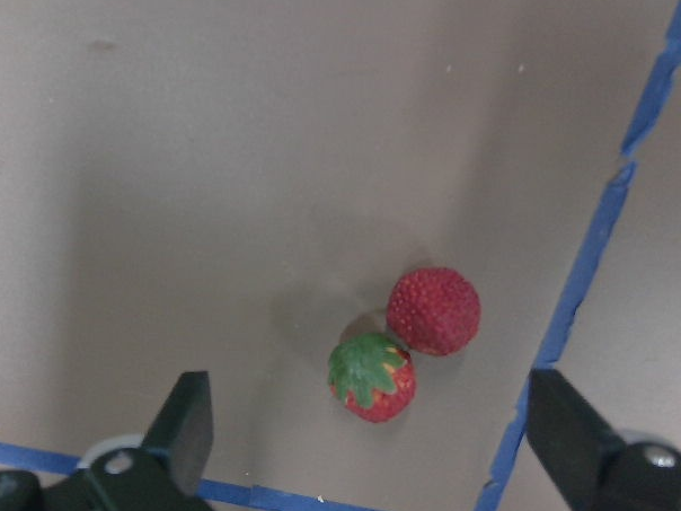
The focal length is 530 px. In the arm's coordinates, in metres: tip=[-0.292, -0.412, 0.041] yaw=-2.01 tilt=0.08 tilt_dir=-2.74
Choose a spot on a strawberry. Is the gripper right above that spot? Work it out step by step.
Strawberry: pixel (371, 378)
Where the gripper would land: (358, 347)
Error right in the image ≈ 0.003 m
Error up in the image ≈ -0.007 m
Image right, in the arm's axes = (cos(yaw), sin(yaw)) = (cos(-2.01), sin(-2.01)) = (-0.425, -0.905)
Image up, in the arm's axes = (-sin(yaw), cos(yaw)) = (0.905, -0.425)
Move = error right × image right + error up × image up = 0.003 × (-0.425, -0.905) + (-0.007) × (0.905, -0.425) = (-0.008, 0.000) m
New position = tip + move = (-0.292, -0.412) + (-0.008, 0.000) = (-0.300, -0.412) m
Length of the move = √((-0.008)² + 0.000²) = 0.008 m
Lined up (within 0.02 m)? 0.008 < 0.02, so yes
